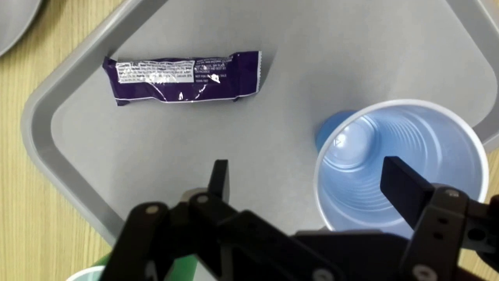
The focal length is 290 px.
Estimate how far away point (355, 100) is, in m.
0.27
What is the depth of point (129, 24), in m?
0.26
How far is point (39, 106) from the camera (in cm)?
27.9
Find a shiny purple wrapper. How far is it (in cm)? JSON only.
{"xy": [214, 87], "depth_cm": 25.5}
